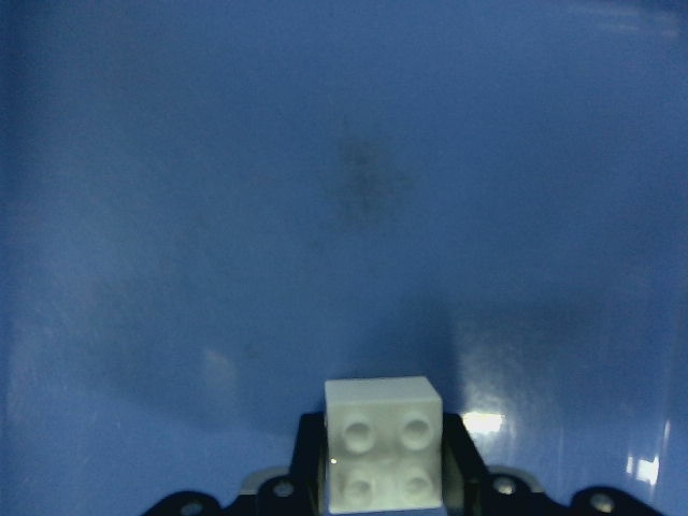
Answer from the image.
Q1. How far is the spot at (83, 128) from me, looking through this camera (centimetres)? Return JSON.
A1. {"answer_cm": 14.0}

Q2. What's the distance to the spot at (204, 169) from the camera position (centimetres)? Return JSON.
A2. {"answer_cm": 14.4}

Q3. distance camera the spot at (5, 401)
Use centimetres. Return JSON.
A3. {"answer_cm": 14.5}

